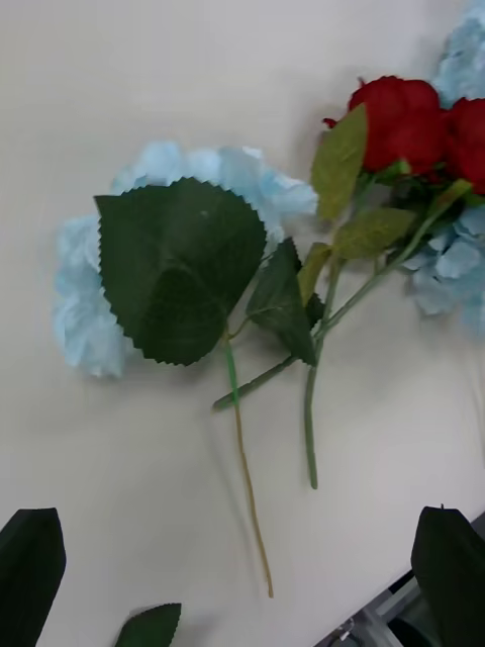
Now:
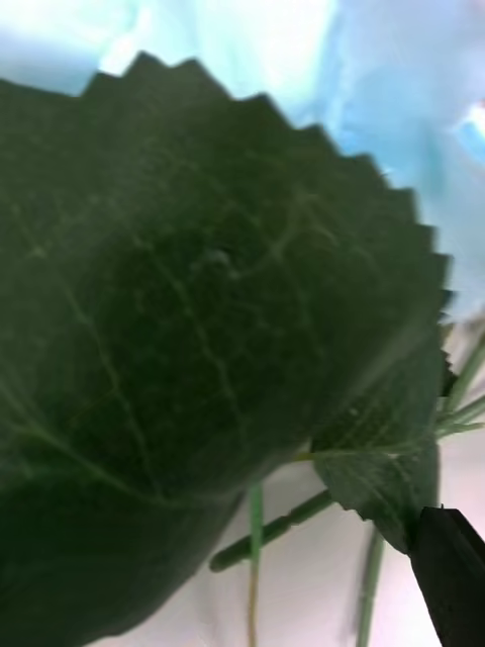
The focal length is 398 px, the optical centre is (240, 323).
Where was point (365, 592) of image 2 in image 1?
[309, 449]
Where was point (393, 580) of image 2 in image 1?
[325, 440]
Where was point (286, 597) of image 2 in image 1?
[261, 450]
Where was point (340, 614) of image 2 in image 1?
[297, 464]
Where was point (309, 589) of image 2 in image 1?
[274, 445]
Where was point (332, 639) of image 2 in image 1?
[297, 483]
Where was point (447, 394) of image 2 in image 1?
[323, 318]
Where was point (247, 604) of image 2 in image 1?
[238, 453]
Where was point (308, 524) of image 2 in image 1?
[264, 399]
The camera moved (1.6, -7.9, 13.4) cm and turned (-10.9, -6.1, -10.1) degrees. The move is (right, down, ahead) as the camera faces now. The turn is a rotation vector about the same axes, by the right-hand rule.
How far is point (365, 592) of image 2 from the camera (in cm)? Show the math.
Match in image 1: (309, 449)
Lens distortion: small
With the camera's turn undone = (309, 449) rotated by (10.9, 6.1, 10.1) degrees = (333, 385)
Shift in y = 385 - 592 = -207 px
Pixels from centre = 385 - 323 = 62 px
Depth = (focal length * move down - pixels from centre * move ahead) / shift = (398 * (-7.9) - 62 * 13.4) / (-207) = (-3144.2 - 830.8) / (-207) = -3975 / (-207) = 19.2 cm
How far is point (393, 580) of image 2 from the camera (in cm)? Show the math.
Match in image 1: (325, 440)
Lens distortion: small
With the camera's turn undone = (325, 440) rotated by (10.9, 6.1, 10.1) degrees = (351, 380)
Shift in y = 380 - 580 = -200 px
Pixels from centre = 380 - 323 = 57 px
Depth = (focal length * move down - pixels from centre * move ahead) / shift = (398 * (-7.9) - 57 * 13.4) / (-200) = (-3144.2 - 763.8) / (-200) = -3908 / (-200) = 19.5 cm
